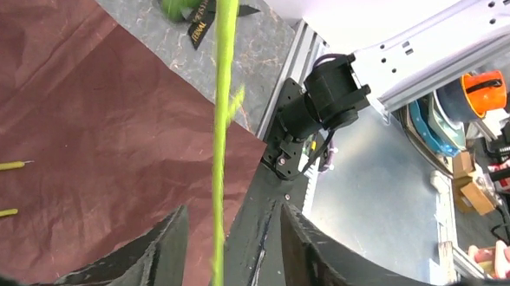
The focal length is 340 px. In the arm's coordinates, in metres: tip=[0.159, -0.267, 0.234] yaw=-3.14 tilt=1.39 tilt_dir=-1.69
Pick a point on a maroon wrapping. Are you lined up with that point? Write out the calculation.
Maroon wrapping: pixel (60, 90)
Where the gripper would land if lowered straight down: (101, 279)
Gap right in the picture ≈ -0.078 m
Gap up in the picture ≈ 0.183 m
Picture right, in the arm's axes = (cos(yaw), sin(yaw)) = (cos(-3.14), sin(-3.14)) = (-1.000, -0.002)
Picture up, in the arm's axes = (-sin(yaw), cos(yaw)) = (0.002, -1.000)
Move = gap right × picture right + gap up × picture up = -0.078 × (-1.000, -0.002) + 0.183 × (0.002, -1.000) = (0.078, -0.183) m
Target = tip + move = (0.159, -0.267) + (0.078, -0.183) = (0.237, -0.450) m
Distance to move = √(0.078² + (-0.183)²) = 0.199 m
Lined up (within 0.02 m)? 0.199 ≥ 0.02, so no
